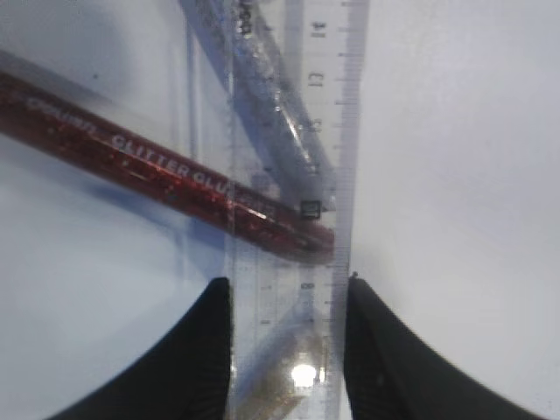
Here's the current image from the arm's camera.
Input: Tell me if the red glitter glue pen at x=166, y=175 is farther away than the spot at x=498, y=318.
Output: No.
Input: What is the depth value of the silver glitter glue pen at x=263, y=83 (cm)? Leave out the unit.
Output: 10.3
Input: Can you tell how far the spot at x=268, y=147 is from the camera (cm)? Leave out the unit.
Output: 10.8
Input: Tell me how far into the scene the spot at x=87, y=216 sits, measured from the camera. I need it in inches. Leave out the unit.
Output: 4.8
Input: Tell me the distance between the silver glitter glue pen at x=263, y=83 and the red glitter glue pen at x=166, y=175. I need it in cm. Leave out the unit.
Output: 3.4
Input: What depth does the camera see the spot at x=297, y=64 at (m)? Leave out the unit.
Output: 0.102
